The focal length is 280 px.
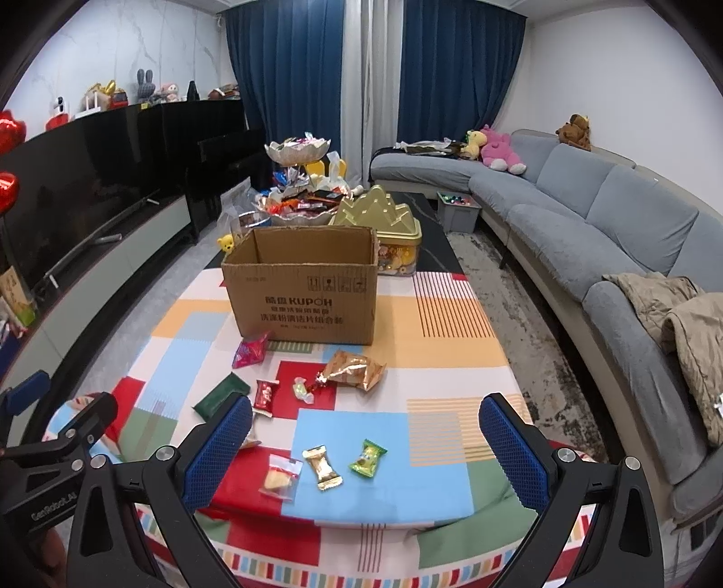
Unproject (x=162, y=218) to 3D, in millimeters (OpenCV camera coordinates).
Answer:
(-1219, -559, 1277)

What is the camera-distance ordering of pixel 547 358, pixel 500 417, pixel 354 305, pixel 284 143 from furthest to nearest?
1. pixel 547 358
2. pixel 284 143
3. pixel 354 305
4. pixel 500 417

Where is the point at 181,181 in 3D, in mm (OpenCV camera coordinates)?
(-1270, -895, 1459)

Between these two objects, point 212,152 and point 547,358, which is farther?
point 212,152

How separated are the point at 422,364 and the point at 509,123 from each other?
305.3 cm

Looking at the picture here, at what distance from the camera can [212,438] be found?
0.07 metres

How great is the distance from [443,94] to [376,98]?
2.229 feet

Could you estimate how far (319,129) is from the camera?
2.26m

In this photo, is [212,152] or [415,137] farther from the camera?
[415,137]

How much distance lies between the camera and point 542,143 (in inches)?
66.01

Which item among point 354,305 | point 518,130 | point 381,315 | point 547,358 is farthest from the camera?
point 518,130

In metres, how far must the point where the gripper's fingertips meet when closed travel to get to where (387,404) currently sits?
0.27

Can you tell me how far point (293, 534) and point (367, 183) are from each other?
9.116 feet

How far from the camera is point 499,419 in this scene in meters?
0.09

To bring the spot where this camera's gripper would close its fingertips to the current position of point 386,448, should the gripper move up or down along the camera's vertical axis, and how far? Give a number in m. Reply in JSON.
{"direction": "down", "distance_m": 0.137}

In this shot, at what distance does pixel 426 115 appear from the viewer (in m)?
2.22

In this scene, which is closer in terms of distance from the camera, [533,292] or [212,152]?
[533,292]

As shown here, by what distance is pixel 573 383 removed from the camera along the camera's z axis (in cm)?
83.2

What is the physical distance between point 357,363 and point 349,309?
81 mm

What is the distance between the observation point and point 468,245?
1.67m

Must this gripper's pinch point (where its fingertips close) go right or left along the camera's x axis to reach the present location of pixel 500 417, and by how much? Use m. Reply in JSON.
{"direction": "right", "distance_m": 0.048}

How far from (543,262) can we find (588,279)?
25.0cm

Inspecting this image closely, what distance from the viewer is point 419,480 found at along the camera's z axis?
0.940 feet

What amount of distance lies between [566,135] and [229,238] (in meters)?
2.28

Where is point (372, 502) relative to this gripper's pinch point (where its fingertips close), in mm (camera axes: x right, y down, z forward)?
(6, 182, 136)

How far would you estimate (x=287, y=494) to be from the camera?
264 mm

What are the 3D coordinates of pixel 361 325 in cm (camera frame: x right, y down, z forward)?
(-0.6, 2.2, 43.1)
